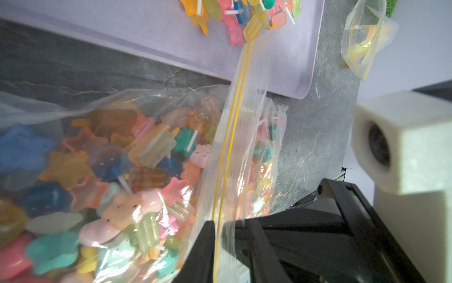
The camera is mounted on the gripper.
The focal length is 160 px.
<question>If we only count the gripper's forward direction, how far is the ziploc bag at (371, 30) from the fingertips? A rough figure will do.</question>
<answer>307mm from the fingertips.</answer>
<question>my fingertips and the lilac tray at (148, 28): how far apart? A rough figure will do.</question>
<answer>I estimate 136mm.</answer>
<question>To point the jaws dead-on at the ziploc bag at (371, 30), how much should they move horizontally and vertically in the gripper's frame? A rough figure will do.</question>
<answer>283mm right and 127mm up should do it.</answer>
